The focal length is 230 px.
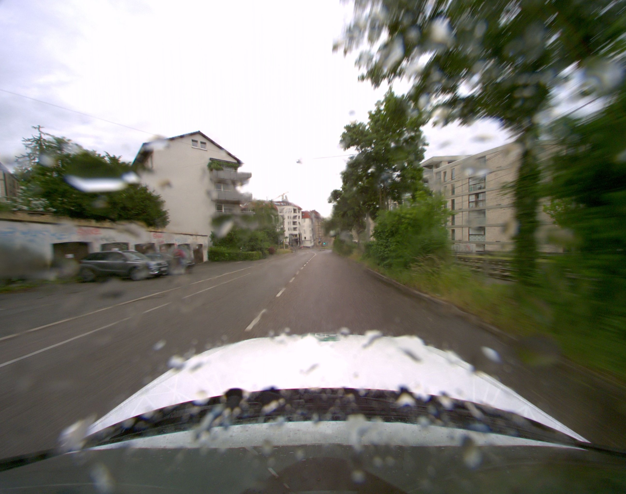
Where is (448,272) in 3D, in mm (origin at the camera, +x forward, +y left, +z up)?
(7180, -4023, -813)

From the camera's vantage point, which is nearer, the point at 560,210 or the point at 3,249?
the point at 560,210

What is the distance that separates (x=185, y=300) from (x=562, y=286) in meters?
9.01

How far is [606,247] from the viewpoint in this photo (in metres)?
3.03

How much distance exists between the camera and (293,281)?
1043 cm

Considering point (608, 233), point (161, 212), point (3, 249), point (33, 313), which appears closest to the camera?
point (608, 233)

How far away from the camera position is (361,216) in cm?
2646

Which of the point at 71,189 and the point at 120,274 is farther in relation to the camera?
the point at 71,189

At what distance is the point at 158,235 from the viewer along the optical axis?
19622 mm

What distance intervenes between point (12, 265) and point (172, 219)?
769 inches

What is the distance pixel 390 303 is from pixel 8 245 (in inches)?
634

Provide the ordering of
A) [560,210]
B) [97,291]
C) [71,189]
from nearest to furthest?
[560,210], [97,291], [71,189]

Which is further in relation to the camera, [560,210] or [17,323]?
[17,323]

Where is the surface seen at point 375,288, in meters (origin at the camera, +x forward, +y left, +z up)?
(8.30, -2.05, -1.50)

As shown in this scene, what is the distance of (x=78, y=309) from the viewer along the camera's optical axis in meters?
6.69

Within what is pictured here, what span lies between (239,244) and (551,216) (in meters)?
29.5

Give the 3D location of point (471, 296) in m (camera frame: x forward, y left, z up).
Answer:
(5.00, -3.30, -1.07)

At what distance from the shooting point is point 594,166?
258cm

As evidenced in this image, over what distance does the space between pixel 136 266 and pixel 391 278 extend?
1274 centimetres

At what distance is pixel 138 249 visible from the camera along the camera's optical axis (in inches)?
694

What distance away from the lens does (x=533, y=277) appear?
4.41m

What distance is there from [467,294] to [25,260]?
17.8 m

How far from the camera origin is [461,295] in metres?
5.46
